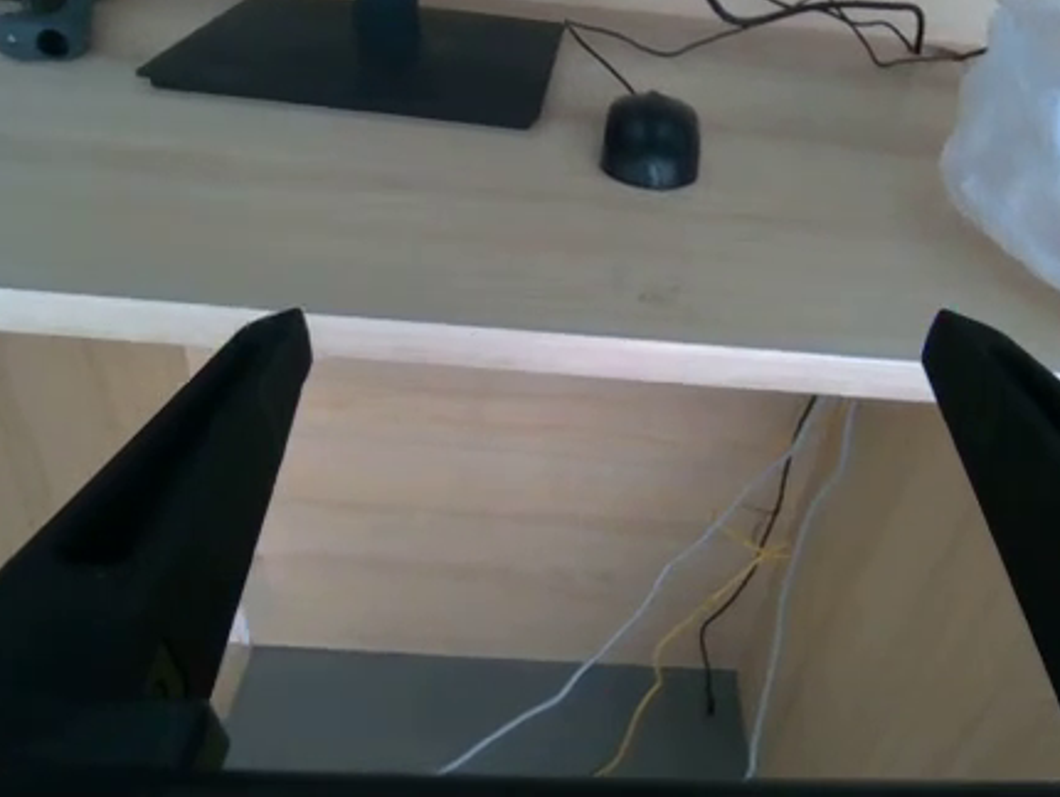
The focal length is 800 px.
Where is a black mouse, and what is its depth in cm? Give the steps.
Location: (654, 129)
Edges: (604, 132), (699, 148)
Size in the image = √((699 - 604)² + (148 - 132)²) = 96 px
True size ≈ 4.8 cm
Distance = focal length × true size / size in the image = 800 × 4.8 / 96 = 40.0 cm
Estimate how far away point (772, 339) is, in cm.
30.9
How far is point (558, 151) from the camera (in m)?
0.418
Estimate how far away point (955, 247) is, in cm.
37.8
